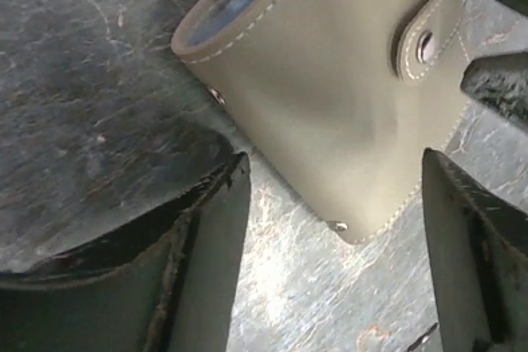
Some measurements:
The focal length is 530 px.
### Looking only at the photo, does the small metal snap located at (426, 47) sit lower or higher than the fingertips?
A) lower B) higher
B

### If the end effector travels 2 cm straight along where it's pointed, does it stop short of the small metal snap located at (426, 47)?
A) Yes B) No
A

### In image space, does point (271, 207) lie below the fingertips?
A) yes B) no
A

